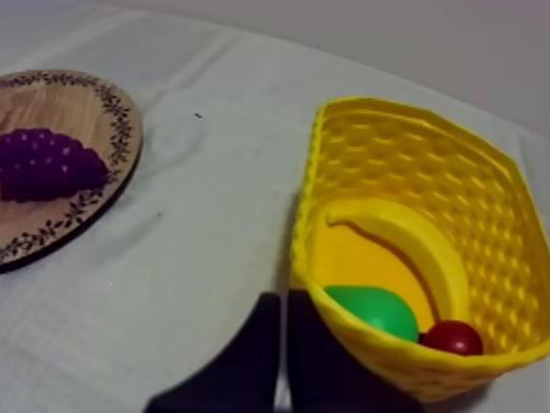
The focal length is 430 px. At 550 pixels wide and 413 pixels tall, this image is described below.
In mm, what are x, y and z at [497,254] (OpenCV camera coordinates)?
(175, 38, 302)

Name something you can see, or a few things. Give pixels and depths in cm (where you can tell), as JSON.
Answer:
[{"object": "small red fruit", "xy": [456, 338], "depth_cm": 25.7}, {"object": "banana", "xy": [415, 244], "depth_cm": 34.1}, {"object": "green pear", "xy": [370, 310]}]

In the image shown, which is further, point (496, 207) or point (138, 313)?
point (496, 207)

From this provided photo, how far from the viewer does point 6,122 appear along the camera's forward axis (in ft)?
1.291

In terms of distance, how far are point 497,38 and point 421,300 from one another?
0.429 m

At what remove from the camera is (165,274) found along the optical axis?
0.305 metres

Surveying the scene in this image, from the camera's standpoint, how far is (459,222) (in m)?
0.356

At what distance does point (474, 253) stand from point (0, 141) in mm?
412

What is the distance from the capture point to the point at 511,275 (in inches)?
10.97

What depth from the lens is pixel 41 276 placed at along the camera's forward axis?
0.281 meters

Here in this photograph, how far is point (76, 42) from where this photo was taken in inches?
20.58

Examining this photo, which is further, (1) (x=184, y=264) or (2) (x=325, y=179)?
(2) (x=325, y=179)

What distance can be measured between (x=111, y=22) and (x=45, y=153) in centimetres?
36.2

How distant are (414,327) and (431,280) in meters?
0.080

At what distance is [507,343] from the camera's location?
24.9 centimetres

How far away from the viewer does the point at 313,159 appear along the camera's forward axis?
257 millimetres

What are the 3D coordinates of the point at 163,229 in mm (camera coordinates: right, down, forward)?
(-89, 18, 333)
